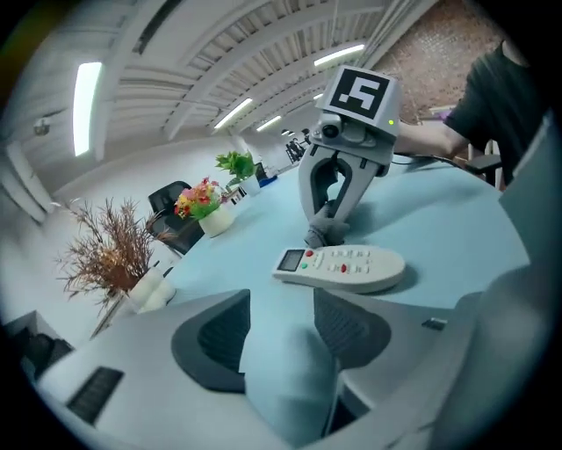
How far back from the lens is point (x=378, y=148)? 12.4 centimeters
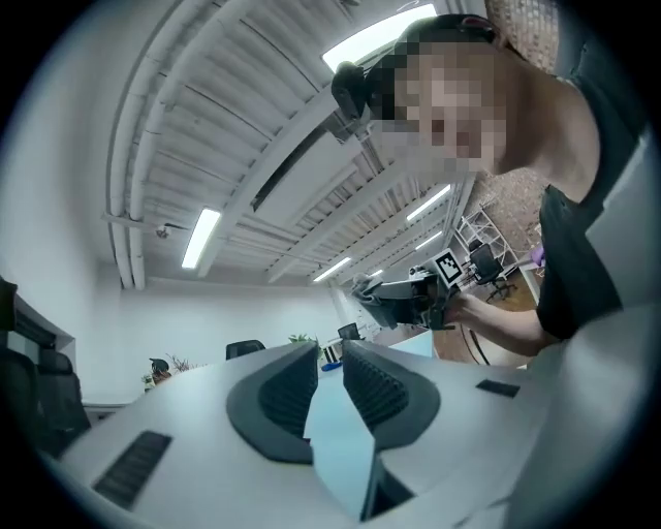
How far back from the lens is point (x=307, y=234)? 363.8 centimeters
